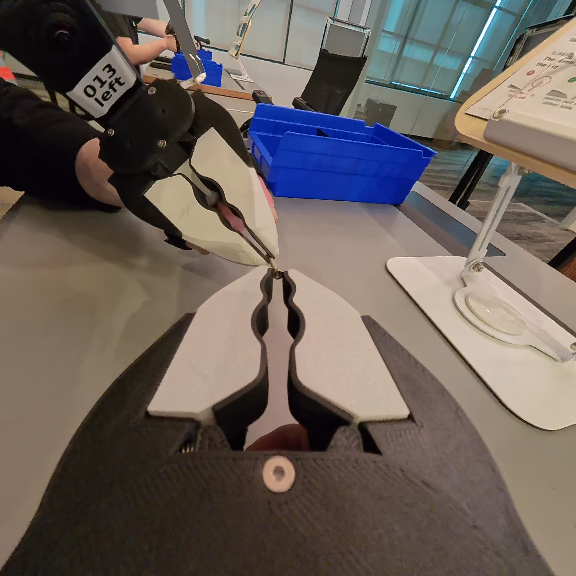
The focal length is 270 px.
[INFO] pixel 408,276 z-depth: 344 millimetres
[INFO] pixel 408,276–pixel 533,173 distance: 6336 millimetres
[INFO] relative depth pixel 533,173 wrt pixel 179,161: 4602 millimetres
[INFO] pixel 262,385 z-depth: 72 millimetres
